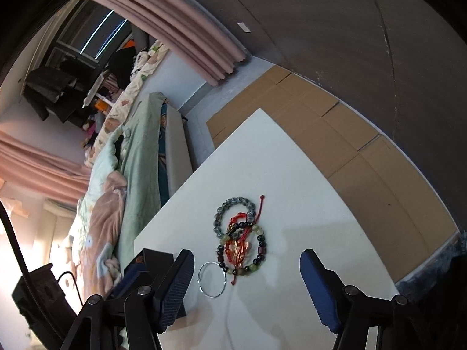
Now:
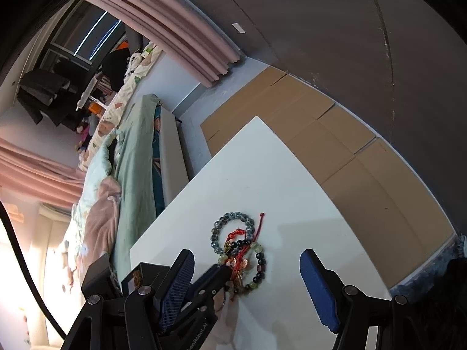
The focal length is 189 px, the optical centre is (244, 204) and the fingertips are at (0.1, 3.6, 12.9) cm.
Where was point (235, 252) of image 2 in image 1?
[237, 235]
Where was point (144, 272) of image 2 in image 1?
[147, 258]
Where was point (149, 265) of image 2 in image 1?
[152, 251]
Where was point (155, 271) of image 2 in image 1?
[157, 257]
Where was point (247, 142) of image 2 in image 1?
[251, 131]
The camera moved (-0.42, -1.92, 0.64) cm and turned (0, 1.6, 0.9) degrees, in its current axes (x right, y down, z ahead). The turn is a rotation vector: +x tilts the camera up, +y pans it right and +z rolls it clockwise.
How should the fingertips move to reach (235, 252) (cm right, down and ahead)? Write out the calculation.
Match in image 1: (237, 235)
Lens distortion: small
Corrected for the turn = (237, 235) rotated by (0, -1.6, -0.9) degrees = (232, 235)
Parallax in y = 235 - 252 = -17 px
Pixels from centre = 235 - 204 = 31 px
Depth = (focal length * move down - pixels from centre * move ahead) / parallax = (189 * (-1.92) - 31 * 0.64) / (-17) = (-362.88 - 19.84) / (-17) = -382.72 / (-17) = 22.5 cm
Right of the camera = (x - centre x) * depth / focal length = (235 - 244) * 22.5 / 189 = -1.1 cm
Down from the camera = (y - centre y) * depth / focal length = (252 - 204) * 22.5 / 189 = 5.7 cm
Offset = (right, down, depth) - fingertips = (-1.1, 5.7, 22.5) - (0.1, 3.6, 12.9) = (-1.2, 2.1, 9.6) cm
Between the fingers? no
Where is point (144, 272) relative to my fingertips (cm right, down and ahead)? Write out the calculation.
Match in image 1: (147, 258)
Lens distortion: too large to triangulate
Depth by eye: about 24.9 cm
Right of the camera: about -15.5 cm
Down from the camera: about 10.4 cm
Offset = (right, down, depth) - fingertips = (-15.5, 10.4, 24.9) - (0.1, 3.6, 12.9) = (-15.6, 6.8, 12.0) cm
Between the fingers? no
